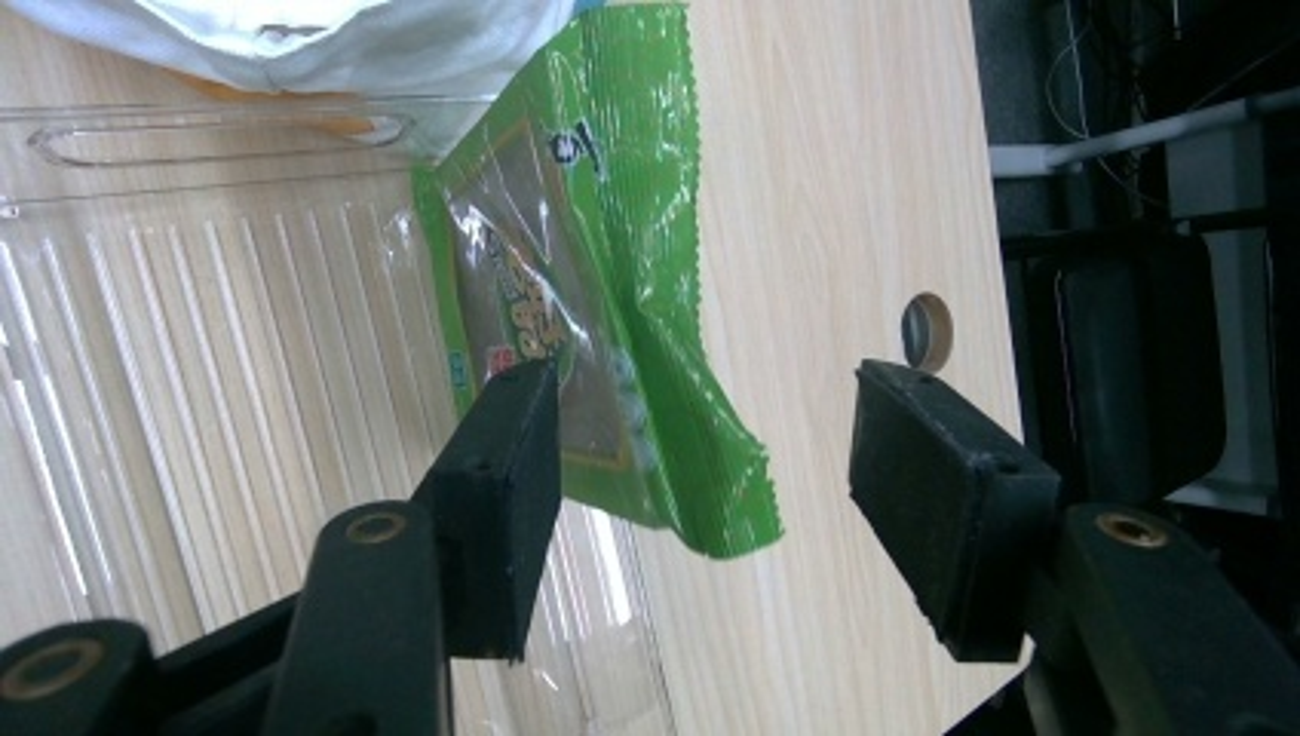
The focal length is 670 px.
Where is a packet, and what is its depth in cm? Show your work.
Position in the image: (556, 197)
Edges: (540, 49), (626, 516)
Apparent span = √((626 - 540)² + (516 - 49)²) = 475 px
Real span ≈ 10.4 cm
Depth = focal length · real span / apparent span = 670 · 10.4 / 475 = 14.7 cm
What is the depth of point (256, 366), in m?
0.227
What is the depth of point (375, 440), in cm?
24.7
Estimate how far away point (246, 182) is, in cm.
22.4
